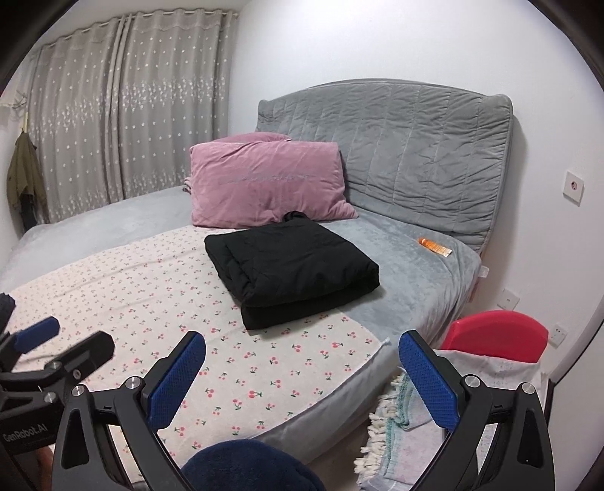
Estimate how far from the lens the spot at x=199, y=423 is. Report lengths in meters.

0.223

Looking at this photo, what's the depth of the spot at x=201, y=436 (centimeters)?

20.8

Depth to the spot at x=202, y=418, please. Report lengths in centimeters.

23.1

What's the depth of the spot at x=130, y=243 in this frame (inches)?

27.2

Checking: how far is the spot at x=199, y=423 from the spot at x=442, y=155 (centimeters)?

93.3

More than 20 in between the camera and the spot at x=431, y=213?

yes

